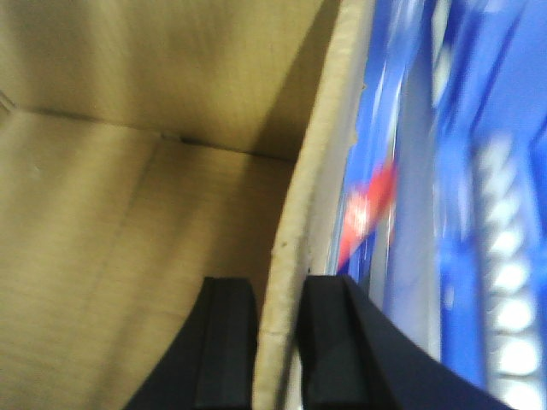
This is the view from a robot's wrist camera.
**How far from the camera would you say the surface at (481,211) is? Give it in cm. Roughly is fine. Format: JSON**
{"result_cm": 40}

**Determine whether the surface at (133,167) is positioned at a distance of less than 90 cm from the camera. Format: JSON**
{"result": true}

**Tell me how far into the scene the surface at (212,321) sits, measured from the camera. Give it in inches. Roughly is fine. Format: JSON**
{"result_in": 4}

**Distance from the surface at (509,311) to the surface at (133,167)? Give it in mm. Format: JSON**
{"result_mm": 321}

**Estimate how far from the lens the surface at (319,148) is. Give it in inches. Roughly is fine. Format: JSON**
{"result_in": 5}

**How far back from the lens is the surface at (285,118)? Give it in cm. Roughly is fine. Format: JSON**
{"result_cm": 30}

